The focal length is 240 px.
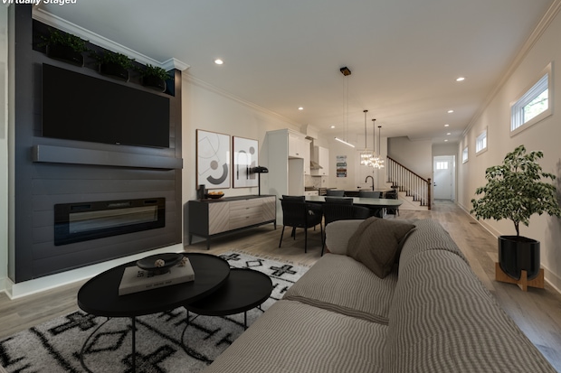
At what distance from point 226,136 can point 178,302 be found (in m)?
3.84

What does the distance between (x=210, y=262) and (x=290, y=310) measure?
92cm

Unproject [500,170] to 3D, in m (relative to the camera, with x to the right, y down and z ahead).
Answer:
(2.58, -0.19, 2.73)

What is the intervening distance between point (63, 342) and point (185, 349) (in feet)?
2.83

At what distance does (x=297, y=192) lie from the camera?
6.51m

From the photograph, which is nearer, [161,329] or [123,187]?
[161,329]

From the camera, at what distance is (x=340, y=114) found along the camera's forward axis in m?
6.11

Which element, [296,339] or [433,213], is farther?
[433,213]

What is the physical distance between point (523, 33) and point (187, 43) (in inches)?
162

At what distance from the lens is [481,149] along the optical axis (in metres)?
5.56

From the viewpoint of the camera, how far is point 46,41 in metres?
2.47

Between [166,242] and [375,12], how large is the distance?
12.8 feet

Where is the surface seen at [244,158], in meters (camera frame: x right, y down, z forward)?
(-0.78, -0.61, 5.15)

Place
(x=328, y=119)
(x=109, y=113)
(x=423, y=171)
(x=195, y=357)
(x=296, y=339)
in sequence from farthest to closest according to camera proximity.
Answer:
(x=423, y=171) > (x=328, y=119) > (x=109, y=113) > (x=195, y=357) > (x=296, y=339)

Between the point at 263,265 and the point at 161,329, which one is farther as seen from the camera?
the point at 263,265

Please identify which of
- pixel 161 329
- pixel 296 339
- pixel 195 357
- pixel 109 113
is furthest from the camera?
pixel 109 113

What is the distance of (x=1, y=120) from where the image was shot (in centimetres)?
236

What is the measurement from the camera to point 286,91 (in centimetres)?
461

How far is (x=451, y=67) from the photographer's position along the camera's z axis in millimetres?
3565

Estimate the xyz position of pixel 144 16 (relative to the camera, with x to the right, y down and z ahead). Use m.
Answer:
(-1.47, -1.84, 2.55)

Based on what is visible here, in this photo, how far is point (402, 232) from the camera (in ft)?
5.80

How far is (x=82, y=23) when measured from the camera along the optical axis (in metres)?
2.70

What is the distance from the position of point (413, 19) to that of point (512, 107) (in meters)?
2.44
